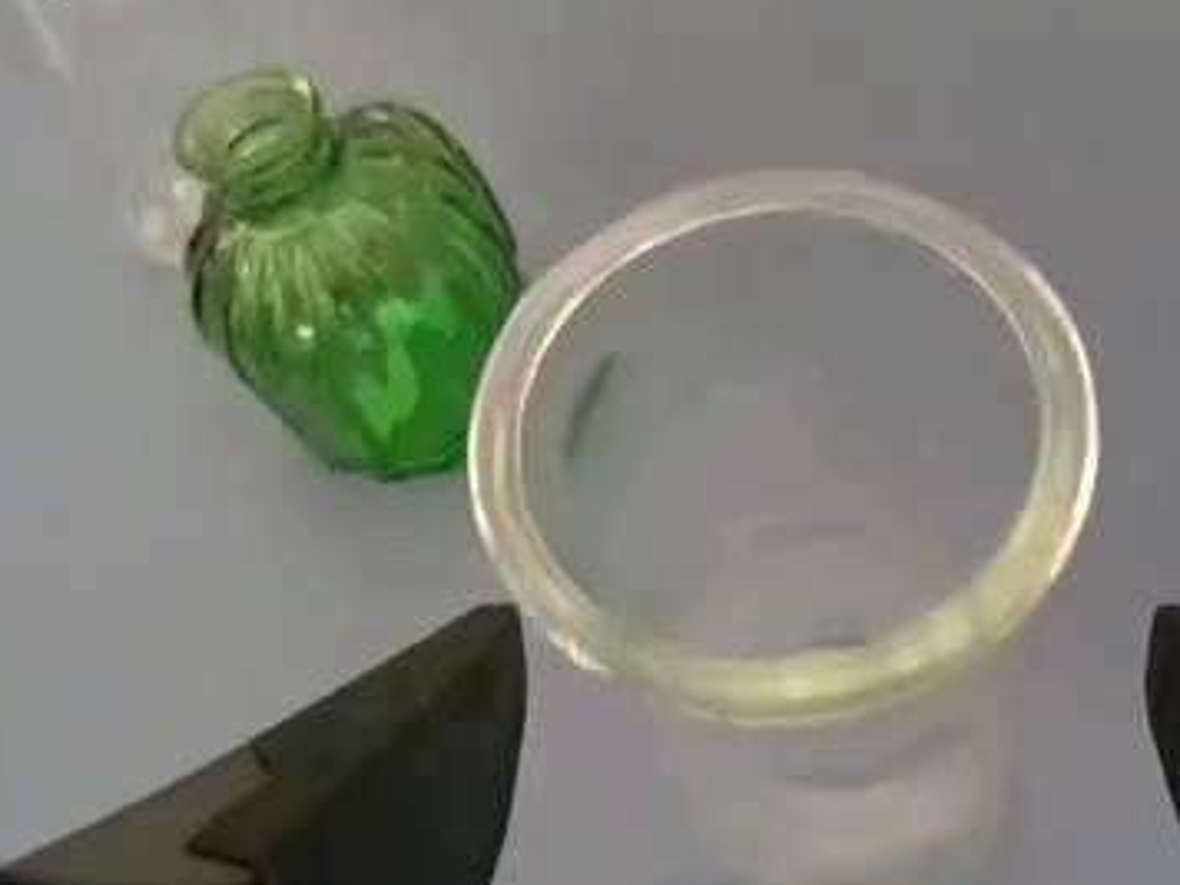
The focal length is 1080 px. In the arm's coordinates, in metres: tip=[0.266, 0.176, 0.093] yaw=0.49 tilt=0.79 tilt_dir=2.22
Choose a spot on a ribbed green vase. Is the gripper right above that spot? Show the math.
Ribbed green vase: at (346, 233)
Going straight down, the gripper lands at: (897, 786)
Offset right in the picture ≈ -0.096 m
Offset up in the picture ≈ 0.096 m
Picture right, in the arm's axes = (cos(yaw), sin(yaw)) = (cos(0.49), sin(0.49)) = (0.882, 0.471)
Picture up, in the arm's axes = (-sin(yaw), cos(yaw)) = (-0.471, 0.882)
Move = offset right × picture right + offset up × picture up = -0.096 × (0.882, 0.471) + 0.096 × (-0.471, 0.882) = (-0.130, 0.039) m
Target = tip + move = (0.266, 0.176) + (-0.130, 0.039) = (0.136, 0.215) m
Length of the move = √((-0.130)² + 0.039²) = 0.136 m
Lined up (within 0.02 m)? 0.136 ≥ 0.02, so no
